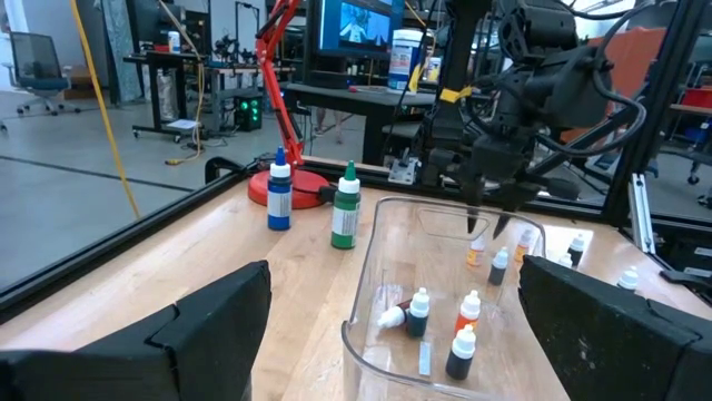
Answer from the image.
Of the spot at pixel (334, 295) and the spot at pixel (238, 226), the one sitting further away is the spot at pixel (238, 226).
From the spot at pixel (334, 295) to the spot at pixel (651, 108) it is 24.2 inches.
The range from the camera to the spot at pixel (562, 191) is 16.4 inches.
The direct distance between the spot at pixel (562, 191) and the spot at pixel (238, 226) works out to 16.5 inches.
